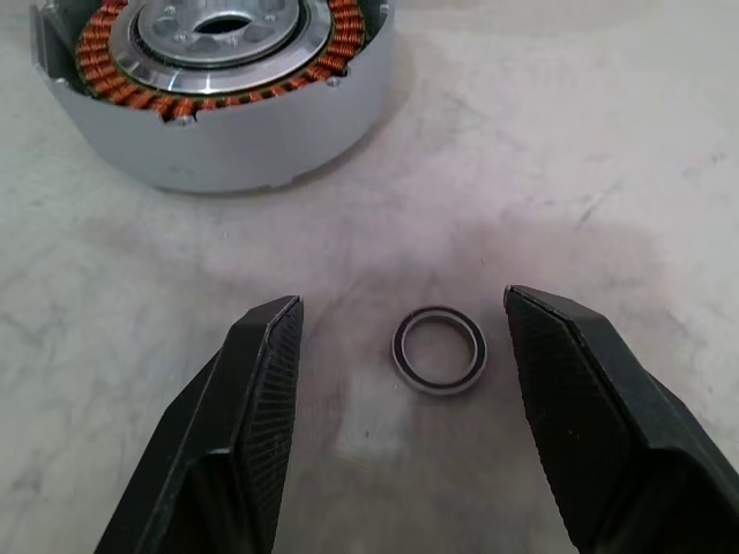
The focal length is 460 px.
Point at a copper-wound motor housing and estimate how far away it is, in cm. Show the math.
Pixel: (229, 95)
Edges: (54, 96), (383, 96)
Size in pixels = 383 − 54 = 329 px
Actual size ≈ 8.1 cm
Depth = focal length × actual size ÷ size in pixels = 460 × 8.1 ÷ 329 = 11.3 cm
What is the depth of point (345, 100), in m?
0.111
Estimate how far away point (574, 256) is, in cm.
11.7
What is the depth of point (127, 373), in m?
0.104
